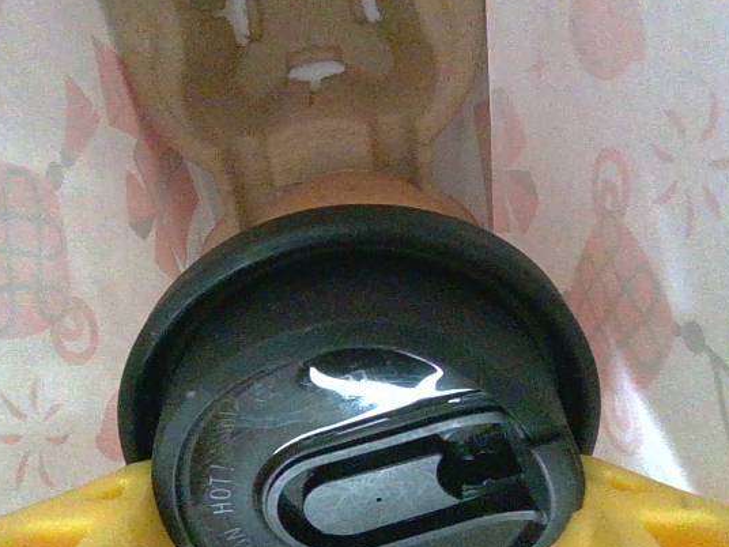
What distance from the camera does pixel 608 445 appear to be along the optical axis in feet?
0.414

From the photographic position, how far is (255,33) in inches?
7.89

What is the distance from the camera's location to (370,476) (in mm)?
79

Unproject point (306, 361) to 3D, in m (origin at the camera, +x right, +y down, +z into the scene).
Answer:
(-0.008, 0.012, 0.073)

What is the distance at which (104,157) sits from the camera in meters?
0.142

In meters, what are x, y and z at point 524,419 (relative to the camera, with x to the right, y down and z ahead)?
(0.023, 0.021, 0.075)

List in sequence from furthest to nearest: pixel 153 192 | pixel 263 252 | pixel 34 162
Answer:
pixel 153 192, pixel 34 162, pixel 263 252

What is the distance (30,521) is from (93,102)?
0.108 meters

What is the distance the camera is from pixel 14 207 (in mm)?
109

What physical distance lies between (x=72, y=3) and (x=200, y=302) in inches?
3.99

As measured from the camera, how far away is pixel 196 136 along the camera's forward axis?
6.92 inches

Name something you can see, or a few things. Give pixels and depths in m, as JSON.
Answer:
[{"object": "takeout coffee", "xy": [369, 441], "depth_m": 0.077}, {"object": "brown pulp cup carrier", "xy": [314, 74], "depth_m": 0.208}]

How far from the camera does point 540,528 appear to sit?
83mm

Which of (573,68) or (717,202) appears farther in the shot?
(573,68)

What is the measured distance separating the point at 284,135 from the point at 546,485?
0.449ft

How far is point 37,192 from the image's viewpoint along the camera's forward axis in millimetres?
116

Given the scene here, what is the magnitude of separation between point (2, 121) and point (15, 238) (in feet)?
0.078

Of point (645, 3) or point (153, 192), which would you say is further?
point (153, 192)
